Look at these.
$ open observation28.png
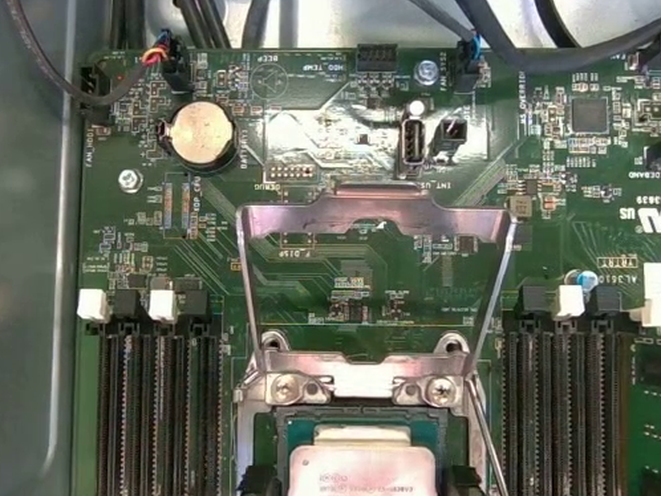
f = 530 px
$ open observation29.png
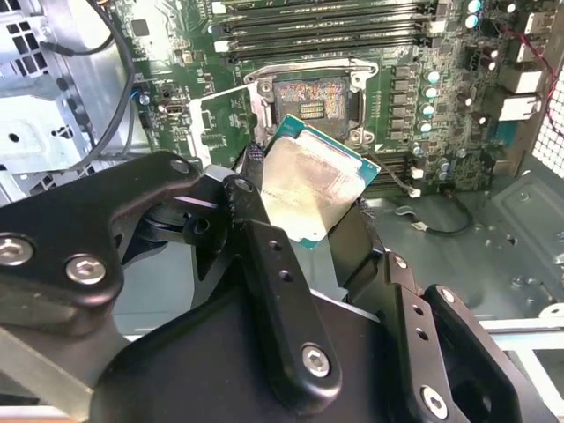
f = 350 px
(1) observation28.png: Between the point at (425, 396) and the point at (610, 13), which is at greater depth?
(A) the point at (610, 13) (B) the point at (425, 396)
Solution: (A) the point at (610, 13)
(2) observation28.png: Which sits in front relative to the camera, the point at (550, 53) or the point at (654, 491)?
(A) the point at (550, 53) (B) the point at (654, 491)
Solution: (B) the point at (654, 491)
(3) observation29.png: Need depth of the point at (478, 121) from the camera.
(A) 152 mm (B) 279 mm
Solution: (B) 279 mm
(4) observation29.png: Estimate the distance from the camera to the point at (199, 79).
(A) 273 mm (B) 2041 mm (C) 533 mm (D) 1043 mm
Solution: (A) 273 mm
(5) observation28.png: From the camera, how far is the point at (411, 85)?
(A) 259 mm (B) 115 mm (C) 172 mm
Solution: (C) 172 mm
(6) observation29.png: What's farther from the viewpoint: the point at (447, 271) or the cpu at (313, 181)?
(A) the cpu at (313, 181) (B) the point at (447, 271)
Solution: (B) the point at (447, 271)
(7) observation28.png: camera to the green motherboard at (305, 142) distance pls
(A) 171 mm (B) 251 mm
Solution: (A) 171 mm
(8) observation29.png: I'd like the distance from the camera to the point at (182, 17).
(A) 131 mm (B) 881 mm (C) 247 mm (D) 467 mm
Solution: (C) 247 mm
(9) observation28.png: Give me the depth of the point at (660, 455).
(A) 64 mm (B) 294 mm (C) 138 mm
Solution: (C) 138 mm
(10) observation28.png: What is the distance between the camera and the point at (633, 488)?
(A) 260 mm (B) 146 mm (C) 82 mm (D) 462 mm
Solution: (B) 146 mm
